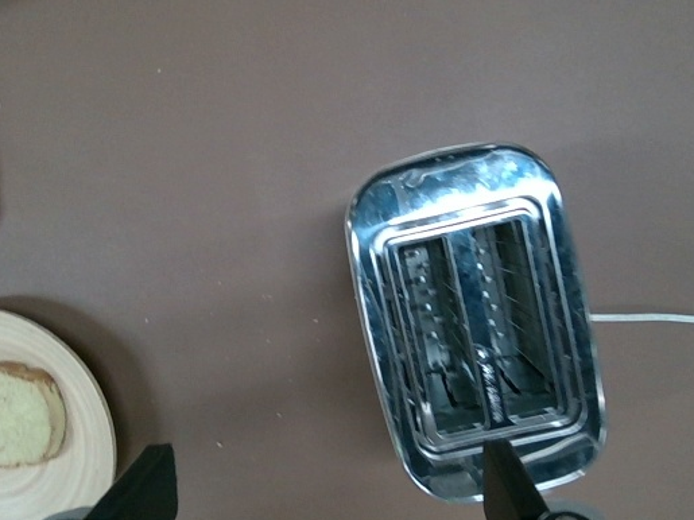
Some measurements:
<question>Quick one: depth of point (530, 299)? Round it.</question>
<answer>38 cm</answer>
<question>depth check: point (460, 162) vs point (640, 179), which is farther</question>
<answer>point (640, 179)</answer>
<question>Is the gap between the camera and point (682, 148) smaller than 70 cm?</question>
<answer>yes</answer>
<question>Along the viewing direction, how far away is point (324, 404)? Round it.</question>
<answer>55 cm</answer>
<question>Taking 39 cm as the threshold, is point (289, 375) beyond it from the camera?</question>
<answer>yes</answer>
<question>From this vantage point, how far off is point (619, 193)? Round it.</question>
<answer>51 cm</answer>
